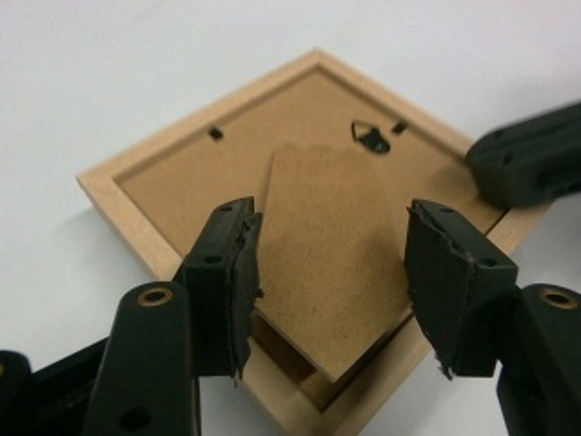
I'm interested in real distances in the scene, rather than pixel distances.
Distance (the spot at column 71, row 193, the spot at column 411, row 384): 0.156 m.
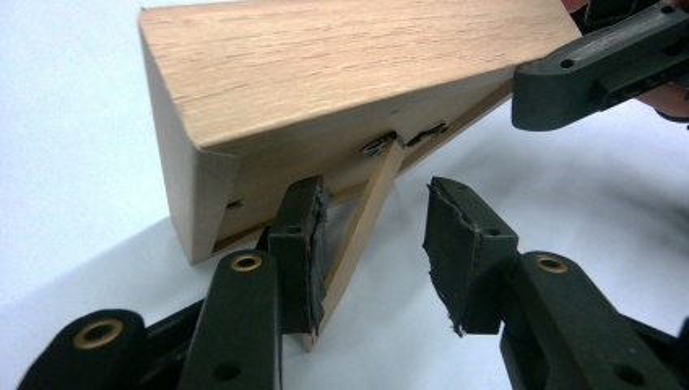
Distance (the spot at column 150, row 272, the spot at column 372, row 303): 0.097 m.
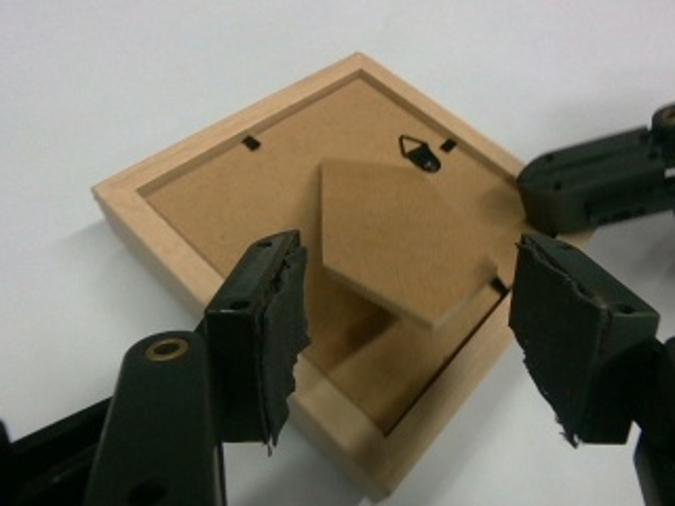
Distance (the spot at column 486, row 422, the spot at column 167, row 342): 0.111 m.
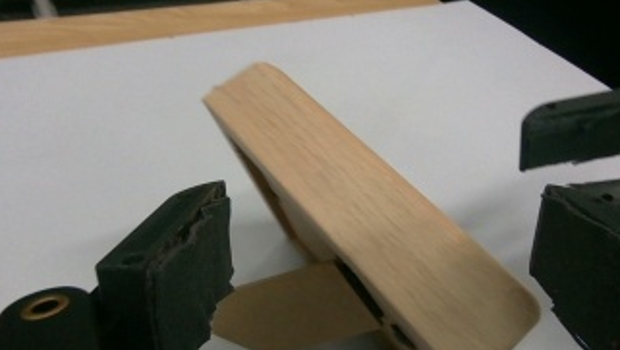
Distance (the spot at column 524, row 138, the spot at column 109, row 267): 0.127 m.
